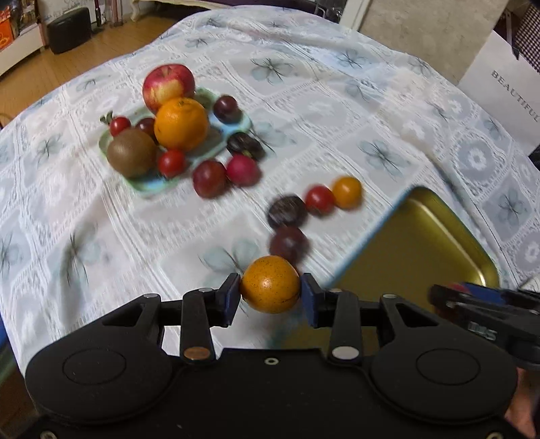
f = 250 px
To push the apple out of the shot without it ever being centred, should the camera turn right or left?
right
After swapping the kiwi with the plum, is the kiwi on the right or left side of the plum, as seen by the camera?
right
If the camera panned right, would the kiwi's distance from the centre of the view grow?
yes
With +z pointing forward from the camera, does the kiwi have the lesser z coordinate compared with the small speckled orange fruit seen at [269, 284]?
no
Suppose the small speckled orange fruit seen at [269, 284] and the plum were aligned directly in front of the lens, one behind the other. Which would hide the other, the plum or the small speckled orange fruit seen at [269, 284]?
the small speckled orange fruit
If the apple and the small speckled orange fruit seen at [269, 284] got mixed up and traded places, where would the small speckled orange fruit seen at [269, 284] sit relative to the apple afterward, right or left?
left
